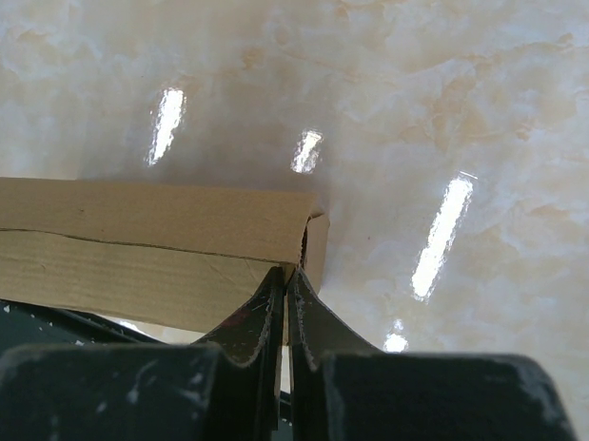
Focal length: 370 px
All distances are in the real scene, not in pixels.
Q: How far apart, point to point, are the point at column 52, row 356 and the point at column 463, row 67? Roughly is fine. Answer in a sentence.
A: A straight line from the point at column 52, row 356 to the point at column 463, row 67 would be 237 mm long.
Q: What distance separates the point at column 29, row 431 from the point at column 157, row 143? Roughly is fine. Answer in a sentence.
A: The segment joining the point at column 29, row 431 and the point at column 157, row 143 has a length of 242 mm.
Q: How far from the camera would you say the point at column 29, row 431 is? Roughly is fine. Answer in a sentence.
A: The point at column 29, row 431 lies at roughly 29 mm from the camera.
Q: Where along the depth axis is the point at column 463, row 67, counting from the camera? Roughly is fine. Answer in a sentence.
A: The distance between the lens and the point at column 463, row 67 is 212 mm.
